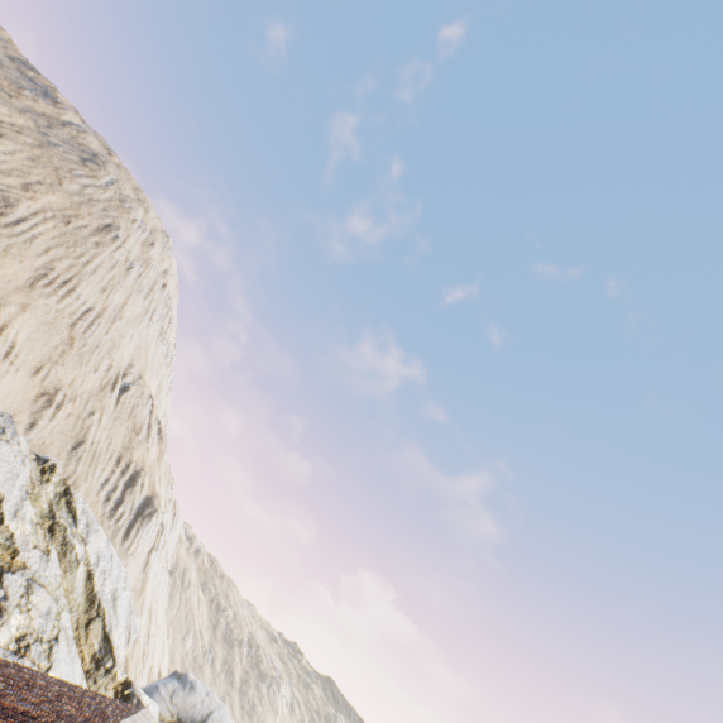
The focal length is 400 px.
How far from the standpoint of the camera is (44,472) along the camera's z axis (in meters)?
16.8

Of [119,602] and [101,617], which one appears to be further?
[119,602]

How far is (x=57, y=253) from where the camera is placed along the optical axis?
4302 centimetres

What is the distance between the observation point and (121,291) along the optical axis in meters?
55.4

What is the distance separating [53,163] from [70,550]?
52031 millimetres

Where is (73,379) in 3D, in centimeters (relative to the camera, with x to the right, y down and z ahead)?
(-2890, 178, 4061)

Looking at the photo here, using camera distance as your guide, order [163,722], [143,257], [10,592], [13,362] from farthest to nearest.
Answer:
1. [143,257]
2. [13,362]
3. [163,722]
4. [10,592]

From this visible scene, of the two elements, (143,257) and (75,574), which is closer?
(75,574)

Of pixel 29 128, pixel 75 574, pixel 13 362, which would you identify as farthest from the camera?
pixel 29 128

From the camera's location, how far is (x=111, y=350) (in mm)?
49636

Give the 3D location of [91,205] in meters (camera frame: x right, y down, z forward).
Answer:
(-35.71, -20.50, 53.24)

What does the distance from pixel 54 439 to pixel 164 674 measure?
3120 centimetres

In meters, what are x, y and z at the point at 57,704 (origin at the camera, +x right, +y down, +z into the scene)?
(-5.76, 6.43, 7.71)

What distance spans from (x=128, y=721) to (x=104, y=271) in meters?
54.2

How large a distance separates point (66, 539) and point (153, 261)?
61.4 metres

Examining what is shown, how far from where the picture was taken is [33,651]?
12.5 meters

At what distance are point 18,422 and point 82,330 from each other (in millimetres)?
15291

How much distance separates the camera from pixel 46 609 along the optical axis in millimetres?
13837

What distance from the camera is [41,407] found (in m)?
34.8

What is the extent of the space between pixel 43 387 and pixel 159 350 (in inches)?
1369

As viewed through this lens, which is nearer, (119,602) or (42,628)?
(42,628)

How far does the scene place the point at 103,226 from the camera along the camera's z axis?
5343 cm

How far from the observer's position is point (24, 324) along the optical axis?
116ft
